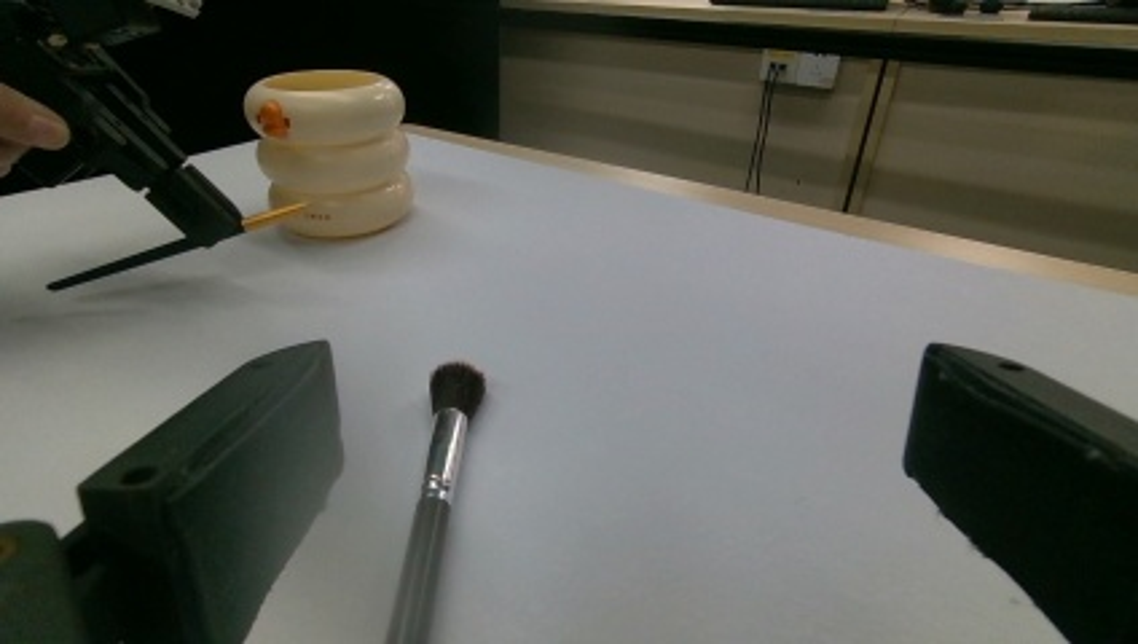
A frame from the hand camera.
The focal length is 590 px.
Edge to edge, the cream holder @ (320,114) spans 9.7 centimeters.
